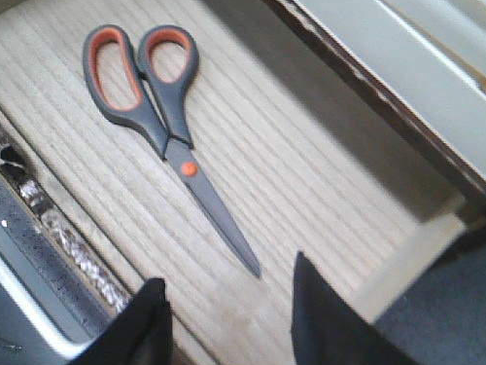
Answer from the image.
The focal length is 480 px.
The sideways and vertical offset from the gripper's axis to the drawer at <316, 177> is 5 cm to the right and 4 cm down.
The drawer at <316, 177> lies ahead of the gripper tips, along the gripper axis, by 19 cm.
